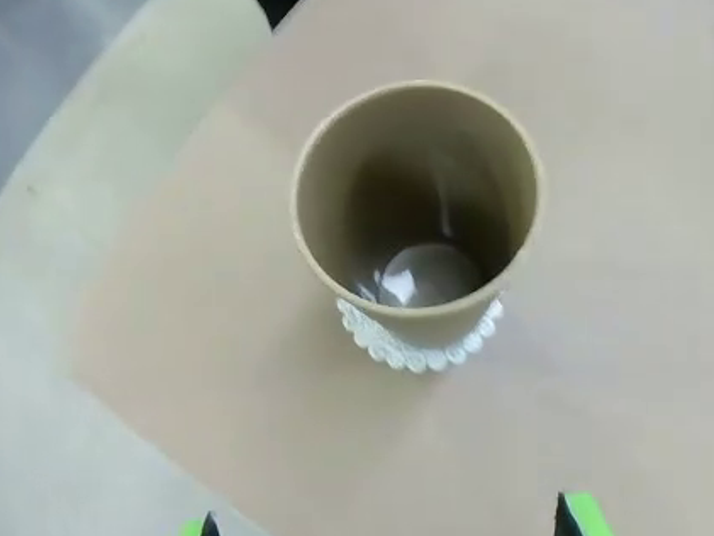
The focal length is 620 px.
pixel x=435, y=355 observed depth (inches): 13.4
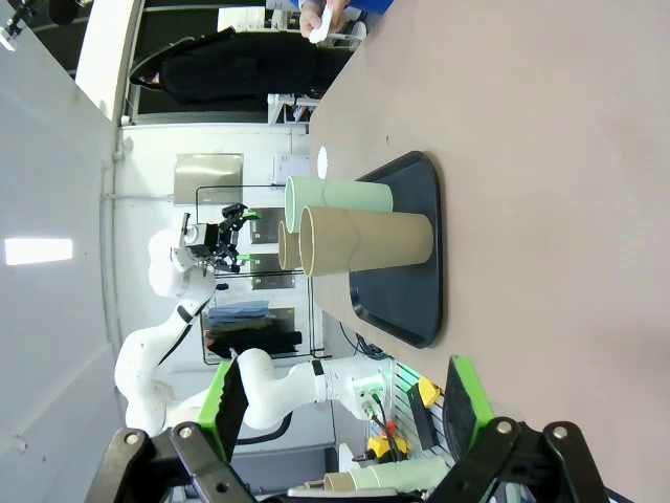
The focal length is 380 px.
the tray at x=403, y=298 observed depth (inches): 21.8
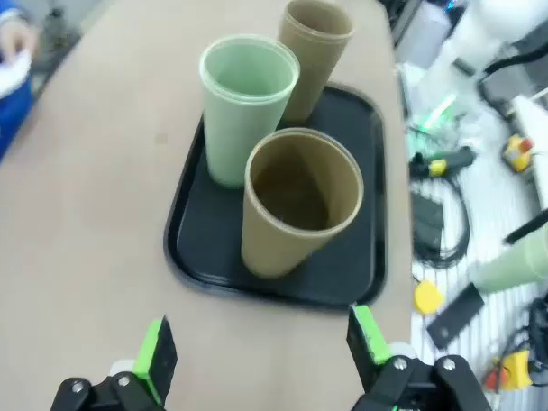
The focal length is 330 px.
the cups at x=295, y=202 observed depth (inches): 12.9
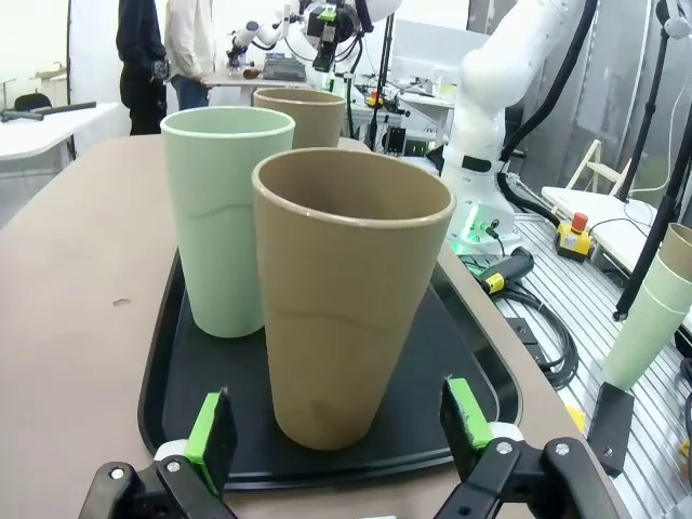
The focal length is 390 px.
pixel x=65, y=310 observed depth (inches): 11.0
